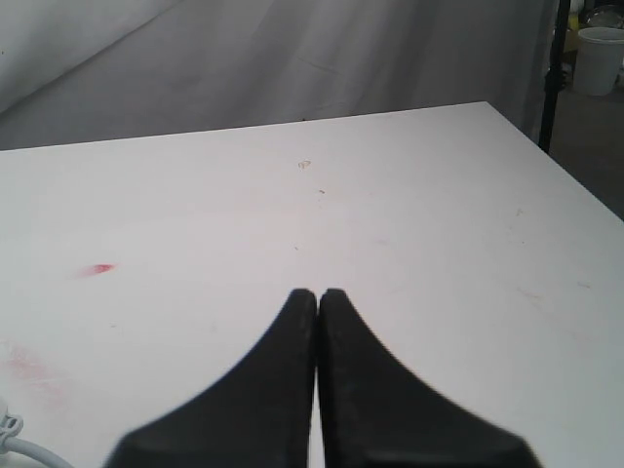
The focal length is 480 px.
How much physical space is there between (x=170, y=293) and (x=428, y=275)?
214 millimetres

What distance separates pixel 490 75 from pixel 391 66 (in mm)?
212

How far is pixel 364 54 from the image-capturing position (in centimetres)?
92.3

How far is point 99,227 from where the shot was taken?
48.5 cm

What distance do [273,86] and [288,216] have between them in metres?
0.513

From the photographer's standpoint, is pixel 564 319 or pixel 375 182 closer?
pixel 564 319

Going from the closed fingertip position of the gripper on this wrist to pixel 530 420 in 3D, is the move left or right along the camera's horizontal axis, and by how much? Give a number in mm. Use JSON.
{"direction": "right", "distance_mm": 129}

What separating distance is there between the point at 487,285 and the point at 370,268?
9.4 centimetres

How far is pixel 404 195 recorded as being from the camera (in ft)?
1.659

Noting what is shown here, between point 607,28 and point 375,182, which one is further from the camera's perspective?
point 607,28

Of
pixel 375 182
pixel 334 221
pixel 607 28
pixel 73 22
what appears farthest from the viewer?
pixel 607 28

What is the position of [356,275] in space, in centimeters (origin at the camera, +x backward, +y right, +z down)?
(-40.5, 3.8, 5.2)

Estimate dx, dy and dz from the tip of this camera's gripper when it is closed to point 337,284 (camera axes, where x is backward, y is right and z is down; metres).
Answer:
(-0.277, 0.020, 0.025)

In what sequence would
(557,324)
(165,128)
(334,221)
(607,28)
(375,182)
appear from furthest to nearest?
(607,28) → (165,128) → (375,182) → (334,221) → (557,324)

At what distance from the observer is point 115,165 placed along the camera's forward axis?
599 mm

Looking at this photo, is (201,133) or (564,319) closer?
(564,319)

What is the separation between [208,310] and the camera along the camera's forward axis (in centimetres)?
37.9

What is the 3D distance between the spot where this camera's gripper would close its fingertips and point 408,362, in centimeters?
22.9

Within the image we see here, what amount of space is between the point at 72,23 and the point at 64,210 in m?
0.449

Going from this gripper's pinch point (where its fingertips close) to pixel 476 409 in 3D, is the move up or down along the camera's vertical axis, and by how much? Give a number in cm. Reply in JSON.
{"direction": "down", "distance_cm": 8.6}

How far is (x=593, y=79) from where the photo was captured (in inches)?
92.71

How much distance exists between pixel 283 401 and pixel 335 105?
93.7cm

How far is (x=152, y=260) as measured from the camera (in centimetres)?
43.6

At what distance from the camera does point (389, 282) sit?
1.300 ft

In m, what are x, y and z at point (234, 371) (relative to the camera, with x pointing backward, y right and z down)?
(-0.078, -0.012, 0.025)

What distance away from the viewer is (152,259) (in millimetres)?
437

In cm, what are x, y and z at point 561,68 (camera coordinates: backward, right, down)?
(-94.0, 48.3, -28.1)
